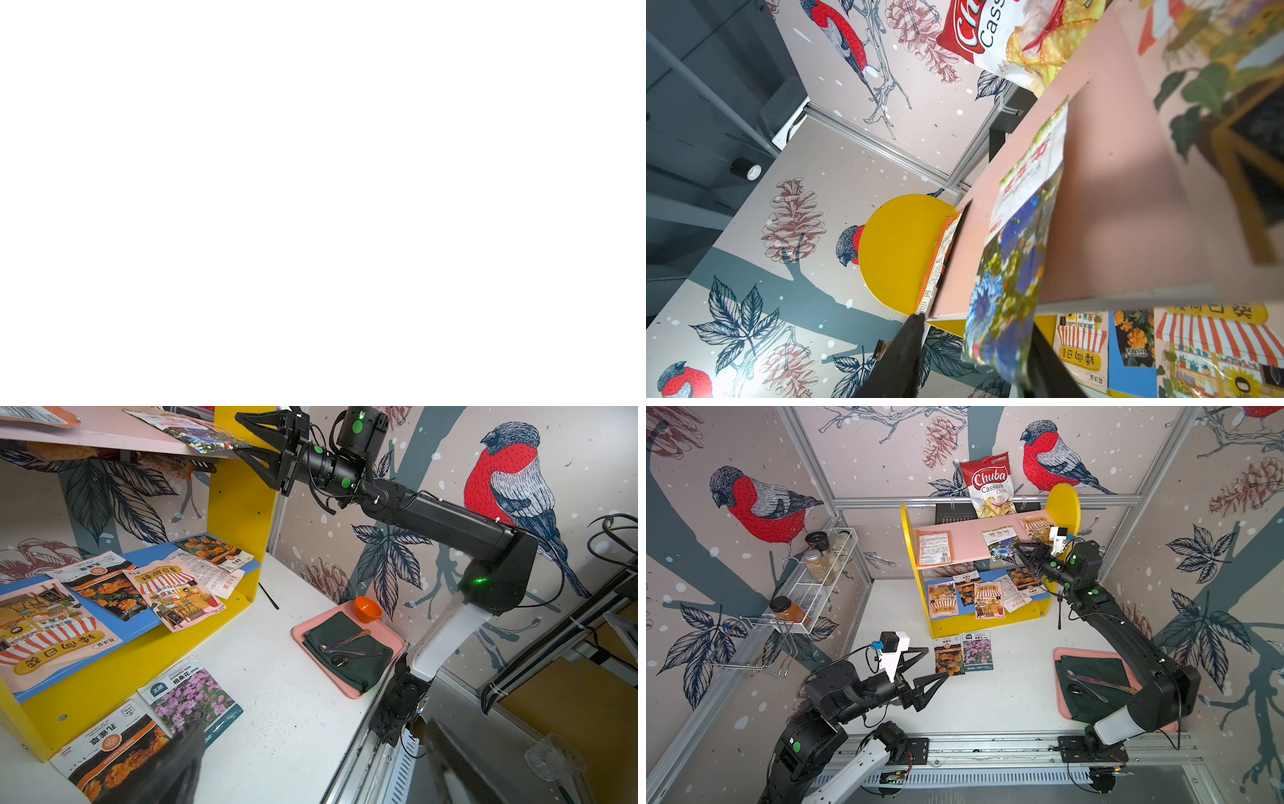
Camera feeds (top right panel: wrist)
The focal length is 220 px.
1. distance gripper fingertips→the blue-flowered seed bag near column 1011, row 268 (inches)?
My estimate: 1.1 in.
